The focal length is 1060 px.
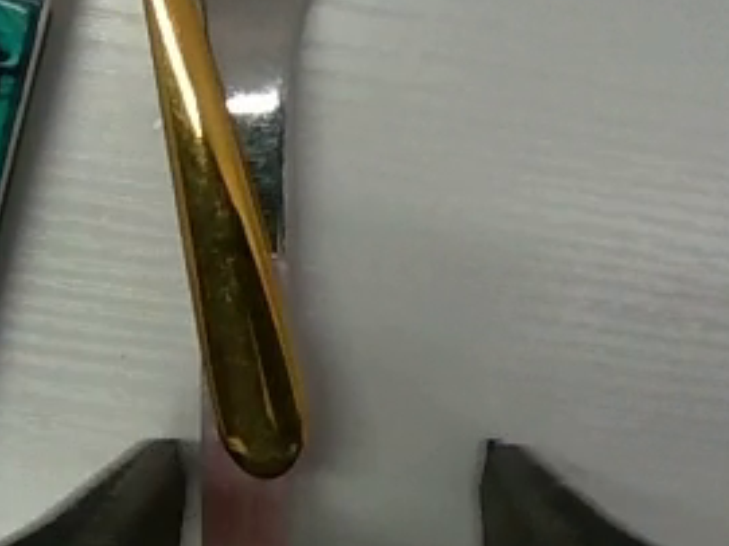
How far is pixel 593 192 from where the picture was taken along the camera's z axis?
0.477ft

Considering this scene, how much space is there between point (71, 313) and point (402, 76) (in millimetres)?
56

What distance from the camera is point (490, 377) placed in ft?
0.485

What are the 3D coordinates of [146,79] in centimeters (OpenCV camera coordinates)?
(-3.0, -2.6, 14.4)

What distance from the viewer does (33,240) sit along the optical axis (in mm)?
146

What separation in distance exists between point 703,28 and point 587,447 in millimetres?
59

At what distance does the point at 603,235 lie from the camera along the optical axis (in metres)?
0.146

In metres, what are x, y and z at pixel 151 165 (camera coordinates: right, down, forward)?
(-0.029, -0.015, 0.145)

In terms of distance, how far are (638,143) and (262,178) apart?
0.051m

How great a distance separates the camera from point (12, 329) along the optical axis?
14.7cm

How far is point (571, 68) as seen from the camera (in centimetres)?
14.4

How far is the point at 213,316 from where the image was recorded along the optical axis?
5.42 inches

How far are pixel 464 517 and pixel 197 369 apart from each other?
1.70 inches

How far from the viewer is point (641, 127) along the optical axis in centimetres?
14.5

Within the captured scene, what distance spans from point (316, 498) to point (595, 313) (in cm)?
4.7

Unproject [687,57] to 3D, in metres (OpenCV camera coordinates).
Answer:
(0.043, -0.029, 0.144)

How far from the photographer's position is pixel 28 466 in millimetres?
149

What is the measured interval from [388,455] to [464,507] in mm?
13
